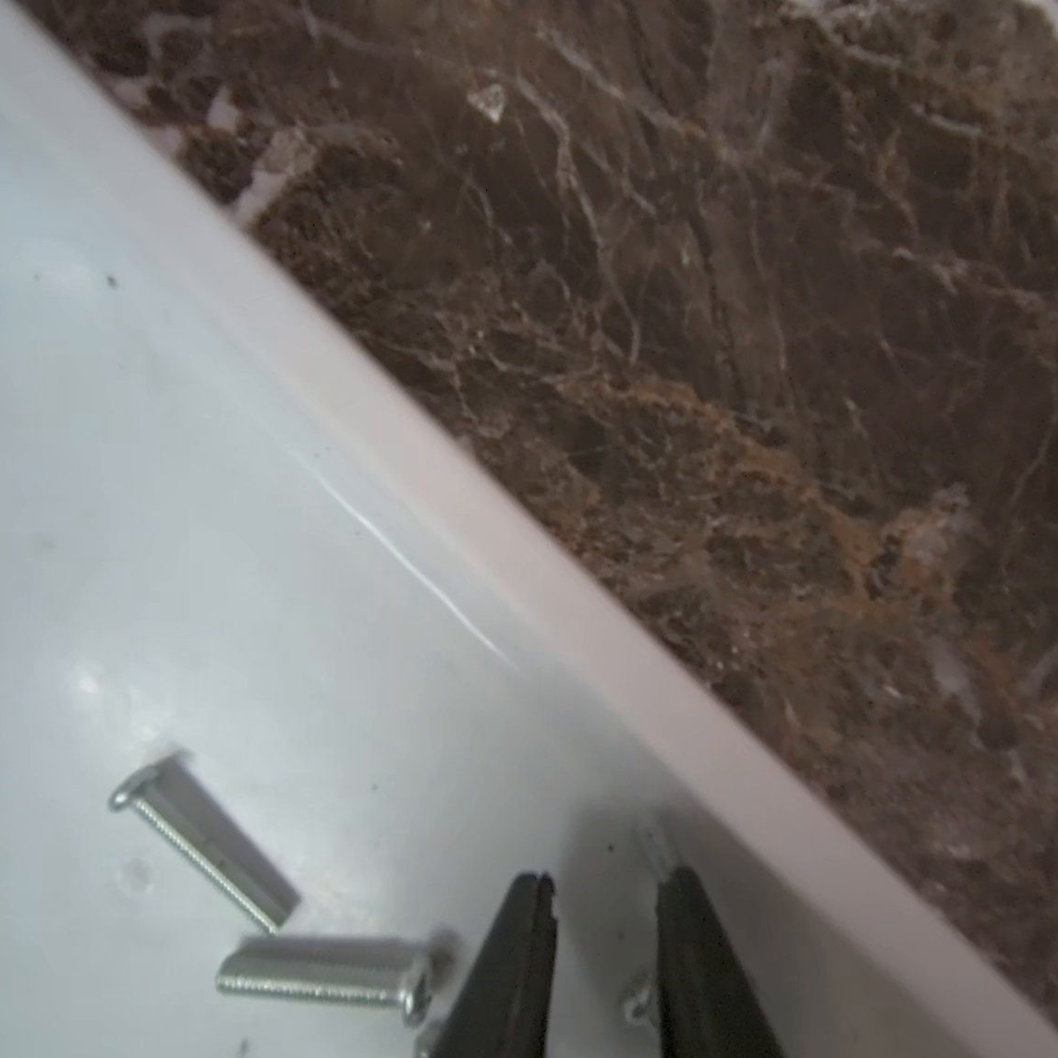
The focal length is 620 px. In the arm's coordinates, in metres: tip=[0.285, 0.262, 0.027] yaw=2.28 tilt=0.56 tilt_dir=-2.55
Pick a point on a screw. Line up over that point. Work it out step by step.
Screw: pixel (304, 967)
Spot straight below the gripper: (595, 878)
Offset right in the image ≈ -0.048 m
Offset up in the image ≈ -0.011 m
Image right, in the arm's axes = (cos(yaw), sin(yaw)) = (cos(2.28), sin(2.28)) = (-0.651, 0.759)
Image up, in the arm's axes = (-sin(yaw), cos(yaw)) = (-0.759, -0.651)
Move = offset right · image right + offset up · image up = -0.048 · (-0.651, 0.759) + (-0.011) · (-0.759, -0.651) = (0.040, -0.029) m
Target = tip + move = (0.285, 0.262) + (0.040, -0.029) = (0.325, 0.233) m
Length of the move = √(0.040² + (-0.029)²) = 0.049 m
Lined up already (within 0.02 m)? 0.049 ≥ 0.02, so no
